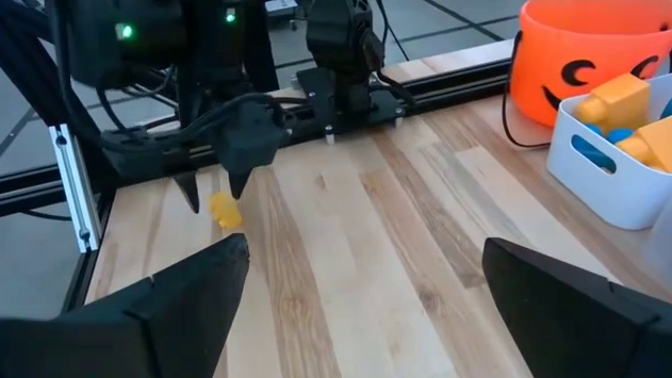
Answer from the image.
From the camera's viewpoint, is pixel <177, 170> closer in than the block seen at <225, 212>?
yep
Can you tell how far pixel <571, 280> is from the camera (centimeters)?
The camera is 7.5 centimeters from pixel <571, 280>.
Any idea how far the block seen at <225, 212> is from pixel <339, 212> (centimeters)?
My estimate is 12.9 centimeters.
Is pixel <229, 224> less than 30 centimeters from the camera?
nope
